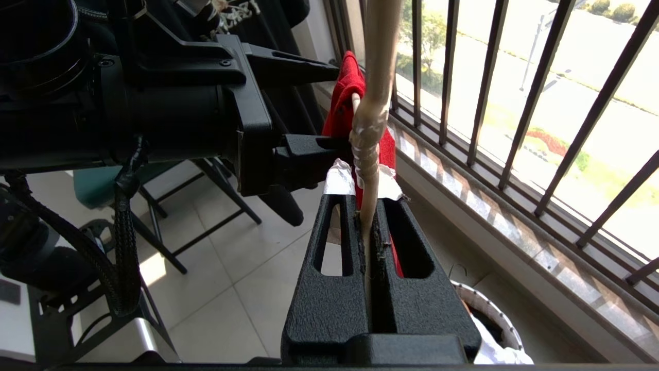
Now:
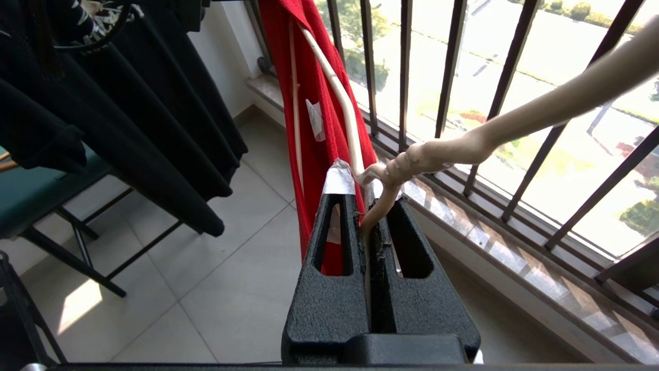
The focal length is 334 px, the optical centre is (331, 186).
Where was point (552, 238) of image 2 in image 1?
[636, 273]
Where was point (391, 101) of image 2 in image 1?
[464, 114]
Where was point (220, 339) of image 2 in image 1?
[269, 327]
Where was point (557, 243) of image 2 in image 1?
[642, 279]
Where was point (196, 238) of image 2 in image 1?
[254, 227]
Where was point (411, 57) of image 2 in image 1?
[495, 69]
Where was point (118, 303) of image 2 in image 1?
[179, 279]
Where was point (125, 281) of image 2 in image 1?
[187, 260]
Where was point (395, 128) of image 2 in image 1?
[466, 140]
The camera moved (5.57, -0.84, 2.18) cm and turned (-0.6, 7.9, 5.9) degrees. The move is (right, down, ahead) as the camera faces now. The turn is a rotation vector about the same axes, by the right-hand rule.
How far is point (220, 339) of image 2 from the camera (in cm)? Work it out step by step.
Same point in image 1: (269, 327)
Lens distortion: small
Without the rotation = (269, 327) rotated by (0.6, -7.9, -5.9) degrees = (236, 336)
Disparity in x = 236 - 220 = 16 px
Pixels from centre = 236 - 331 = -95 px
Depth = (focal length * move right - pixels from centre * move ahead) / disparity = (334 * 5.57 - (-95) * 2.18) / 16 = (1860.38 - (-207.1)) / 16 = 2067.48 / 16 = 129.2 cm
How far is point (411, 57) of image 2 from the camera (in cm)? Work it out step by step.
Same point in image 1: (495, 69)
Lens distortion: small
Without the rotation = (495, 69) rotated by (0.6, -7.9, -5.9) degrees = (430, 58)
Disparity in x = 430 - 411 = 19 px
Pixels from centre = 430 - 331 = 99 px
Depth = (focal length * move right - pixels from centre * move ahead) / disparity = (334 * 5.57 - 99 * 2.18) / 19 = (1860.38 - 215.82) / 19 = 1644.56 / 19 = 86.6 cm
